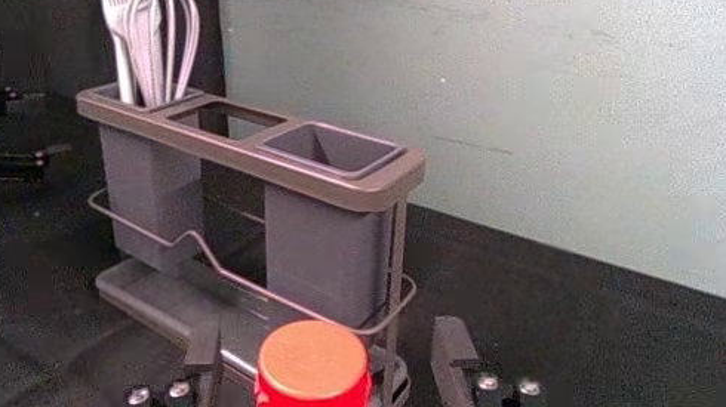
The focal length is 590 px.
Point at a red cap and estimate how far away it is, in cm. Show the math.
Position in the image: (313, 382)
Edge pixels: (257, 390), (369, 390)
Size in the image = 369 − 257 = 112 px
True size ≈ 2.8 cm
Depth = focal length × true size / size in the image = 590 × 2.8 / 112 = 14.8 cm
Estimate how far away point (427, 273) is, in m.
0.479
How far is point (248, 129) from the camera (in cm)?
111.7
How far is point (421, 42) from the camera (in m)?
0.854
